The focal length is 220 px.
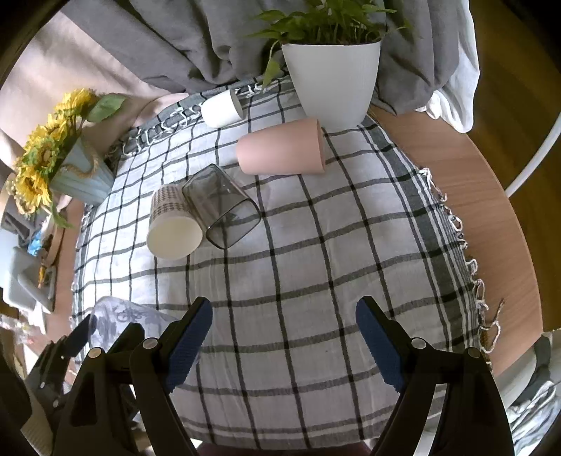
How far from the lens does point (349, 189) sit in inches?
10.38

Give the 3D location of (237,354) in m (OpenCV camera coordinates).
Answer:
(-0.052, 0.128, 0.214)

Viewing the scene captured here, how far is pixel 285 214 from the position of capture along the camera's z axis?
0.268 meters

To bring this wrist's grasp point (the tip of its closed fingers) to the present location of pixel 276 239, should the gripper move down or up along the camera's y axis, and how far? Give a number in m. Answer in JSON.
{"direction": "up", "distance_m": 0.038}

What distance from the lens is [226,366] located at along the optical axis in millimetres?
211

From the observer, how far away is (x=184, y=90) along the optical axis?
1.295 ft

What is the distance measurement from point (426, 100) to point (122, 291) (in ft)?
2.024

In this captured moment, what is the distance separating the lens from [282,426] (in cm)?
17.3

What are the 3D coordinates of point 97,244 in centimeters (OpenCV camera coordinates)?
(-39.2, 0.8, 32.9)

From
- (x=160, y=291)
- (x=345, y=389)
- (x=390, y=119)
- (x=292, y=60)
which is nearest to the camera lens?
(x=345, y=389)

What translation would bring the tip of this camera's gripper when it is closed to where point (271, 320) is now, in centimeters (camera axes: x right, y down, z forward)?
(-1.5, 5.0, 9.4)

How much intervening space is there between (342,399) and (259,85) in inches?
21.32

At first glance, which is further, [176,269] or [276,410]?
[176,269]

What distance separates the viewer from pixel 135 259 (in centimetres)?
29.0

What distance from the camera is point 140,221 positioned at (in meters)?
0.320

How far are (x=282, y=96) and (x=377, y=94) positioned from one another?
0.190 metres

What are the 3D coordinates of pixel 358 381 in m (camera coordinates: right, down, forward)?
(0.077, 0.146, 0.180)

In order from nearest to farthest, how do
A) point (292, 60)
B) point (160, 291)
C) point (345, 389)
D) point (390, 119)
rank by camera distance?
point (345, 389) → point (292, 60) → point (160, 291) → point (390, 119)

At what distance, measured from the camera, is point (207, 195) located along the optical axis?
24.1 centimetres

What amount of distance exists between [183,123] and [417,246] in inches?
19.74

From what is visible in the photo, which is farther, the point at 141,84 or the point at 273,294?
the point at 141,84

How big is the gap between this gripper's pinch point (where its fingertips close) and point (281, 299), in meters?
0.105

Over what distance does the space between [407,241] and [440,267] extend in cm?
5.3

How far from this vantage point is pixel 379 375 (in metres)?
0.177

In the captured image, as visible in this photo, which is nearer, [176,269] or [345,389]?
[345,389]

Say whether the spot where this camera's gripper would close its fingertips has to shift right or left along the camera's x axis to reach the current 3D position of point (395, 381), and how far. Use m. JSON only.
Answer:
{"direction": "right", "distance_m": 0.040}

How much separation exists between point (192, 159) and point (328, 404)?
16.56 inches
